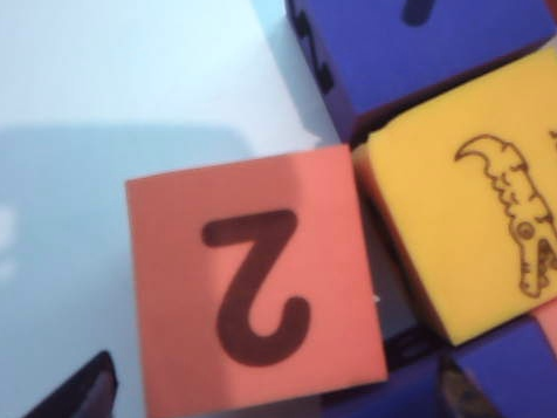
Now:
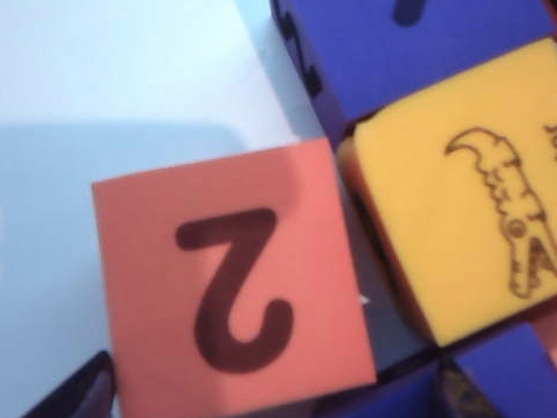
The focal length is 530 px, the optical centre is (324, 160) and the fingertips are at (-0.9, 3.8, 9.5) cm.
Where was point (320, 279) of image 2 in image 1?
[336, 275]
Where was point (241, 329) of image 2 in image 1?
[261, 325]
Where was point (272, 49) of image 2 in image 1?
[286, 49]
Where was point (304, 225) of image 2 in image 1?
[323, 226]
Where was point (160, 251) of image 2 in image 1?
[188, 247]
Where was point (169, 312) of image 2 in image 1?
[193, 307]
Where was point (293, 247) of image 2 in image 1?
[311, 246]
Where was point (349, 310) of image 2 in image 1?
[363, 309]
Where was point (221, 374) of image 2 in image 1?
[241, 366]
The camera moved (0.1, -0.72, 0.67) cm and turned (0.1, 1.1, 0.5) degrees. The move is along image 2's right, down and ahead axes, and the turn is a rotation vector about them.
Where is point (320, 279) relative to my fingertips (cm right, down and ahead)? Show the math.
Match in image 1: (336, 275)
Lens distortion: small
Without the rotation = (336, 275) rotated by (-0.1, -1.1, -0.5) degrees = (327, 276)
Disparity in x = 327 - 320 = 7 px, too small to triangulate
Depth by eye ~ 10.7 cm
Right of the camera = (x - centre x) * depth / focal length = (320 - 324) * 10.7 / 530 = -0.1 cm
Down from the camera = (y - centre y) * depth / focal length = (279 - 160) * 10.7 / 530 = 2.4 cm
From the fingertips = (right, down, depth) - fingertips = (-0.1, 2.4, 10.7) - (-0.9, 3.8, 9.5) = (0.8, -1.4, 1.2) cm
Is that point where the fingertips would close? no
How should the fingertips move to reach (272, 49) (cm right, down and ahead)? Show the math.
Match in image 1: (286, 49)
Lens distortion: small
Without the rotation = (286, 49) rotated by (-0.1, -1.1, -0.5) degrees = (275, 50)
Disparity in x = 275 - 272 = 3 px, too small to triangulate
Depth by eye ~ 16.8 cm
Right of the camera = (x - centre x) * depth / focal length = (272 - 324) * 16.8 / 530 = -1.6 cm
Down from the camera = (y - centre y) * depth / focal length = (49 - 160) * 16.8 / 530 = -3.5 cm
From the fingertips = (right, down, depth) - fingertips = (-1.6, -3.5, 16.8) - (-0.9, 3.8, 9.5) = (-0.7, -7.3, 7.3) cm
Is that point where the fingertips would close? no
